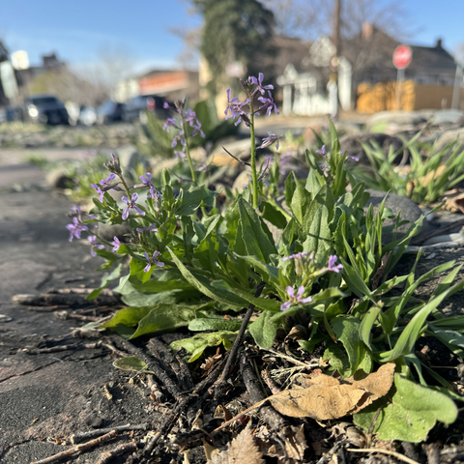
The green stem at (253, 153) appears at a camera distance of 33.6cm.
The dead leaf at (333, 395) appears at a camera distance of 30.2cm.
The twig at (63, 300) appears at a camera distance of 43.7cm.
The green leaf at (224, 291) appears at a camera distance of 34.9cm.
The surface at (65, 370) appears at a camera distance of 35.8cm.
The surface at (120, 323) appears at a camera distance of 38.3cm.
